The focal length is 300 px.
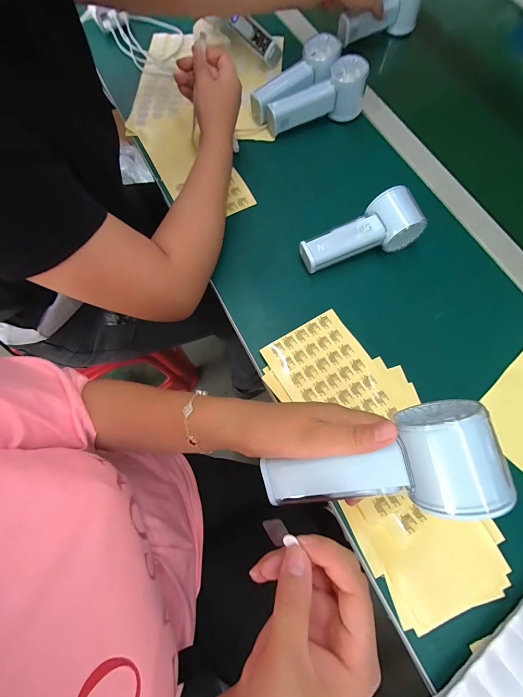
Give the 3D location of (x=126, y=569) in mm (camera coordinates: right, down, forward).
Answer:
(-105, 173, 227)

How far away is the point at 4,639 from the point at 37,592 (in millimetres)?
23

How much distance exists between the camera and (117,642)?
197 mm

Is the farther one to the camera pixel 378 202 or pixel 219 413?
pixel 378 202

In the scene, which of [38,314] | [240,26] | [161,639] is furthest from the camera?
[240,26]

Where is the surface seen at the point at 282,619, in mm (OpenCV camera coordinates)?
(12, 154, 165)

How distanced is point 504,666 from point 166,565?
33.5 centimetres

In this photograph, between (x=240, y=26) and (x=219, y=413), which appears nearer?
(x=219, y=413)

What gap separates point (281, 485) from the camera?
0.727ft

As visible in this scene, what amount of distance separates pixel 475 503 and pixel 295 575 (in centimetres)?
11.1

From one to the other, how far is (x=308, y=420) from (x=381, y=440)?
0.154ft

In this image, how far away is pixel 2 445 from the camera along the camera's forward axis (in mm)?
230

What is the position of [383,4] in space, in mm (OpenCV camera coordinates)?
(208, -584, 541)

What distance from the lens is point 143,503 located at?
36.6cm

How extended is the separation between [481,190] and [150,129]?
2.660 ft

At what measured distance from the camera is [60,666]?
0.568ft

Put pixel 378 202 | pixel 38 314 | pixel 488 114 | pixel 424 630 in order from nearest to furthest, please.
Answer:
pixel 424 630
pixel 378 202
pixel 38 314
pixel 488 114

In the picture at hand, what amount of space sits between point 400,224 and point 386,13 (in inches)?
18.56

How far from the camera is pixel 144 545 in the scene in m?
0.26

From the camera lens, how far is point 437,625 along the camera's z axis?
27.8 centimetres

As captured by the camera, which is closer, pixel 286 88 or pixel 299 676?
pixel 299 676

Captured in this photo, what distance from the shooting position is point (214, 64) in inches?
16.08

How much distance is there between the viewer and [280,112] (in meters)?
0.46
